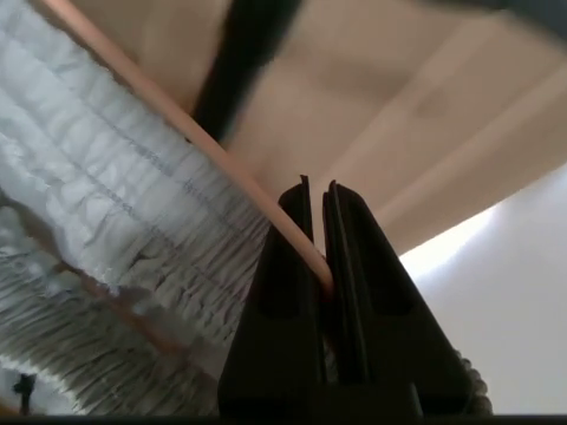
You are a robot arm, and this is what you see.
depth gap the surface at (219, 113) vs the surface at (267, 32) = 11cm
the surface at (155, 38) camera distance = 38cm
camera-to-surface at (246, 111) distance = 51cm
